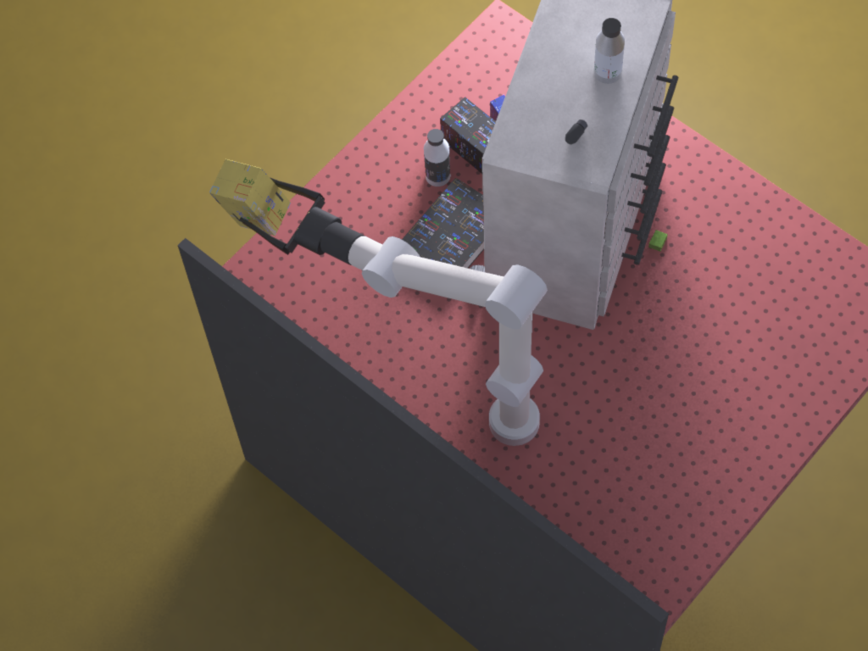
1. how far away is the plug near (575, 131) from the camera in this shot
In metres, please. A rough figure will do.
3.0 m
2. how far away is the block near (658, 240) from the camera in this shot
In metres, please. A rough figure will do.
3.4 m
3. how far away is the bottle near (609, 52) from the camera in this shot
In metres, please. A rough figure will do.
3.0 m
